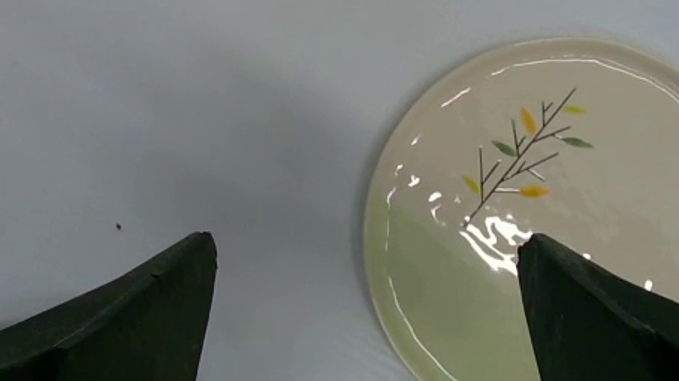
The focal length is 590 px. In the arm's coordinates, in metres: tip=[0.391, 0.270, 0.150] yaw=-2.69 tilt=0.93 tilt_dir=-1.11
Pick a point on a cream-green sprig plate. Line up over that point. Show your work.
Cream-green sprig plate: pixel (590, 229)
Going straight down, the gripper lands at: (374, 225)
Gap right in the image ≈ 0.114 m
Gap up in the image ≈ -0.004 m
Image right, in the arm's axes = (cos(yaw), sin(yaw)) = (cos(-2.69), sin(-2.69)) = (-0.900, -0.436)
Image up, in the arm's axes = (-sin(yaw), cos(yaw)) = (0.436, -0.900)
Move = gap right * image right + gap up * image up = 0.114 * (-0.900, -0.436) + (-0.004) * (0.436, -0.900) = (-0.104, -0.046) m
New position = tip + move = (0.391, 0.270) + (-0.104, -0.046) = (0.287, 0.224) m
Distance to move = sqrt((-0.104)^2 + (-0.046)^2) = 0.114 m
Lined up before the move (within 0.02 m)? 0.114 >= 0.02, so no
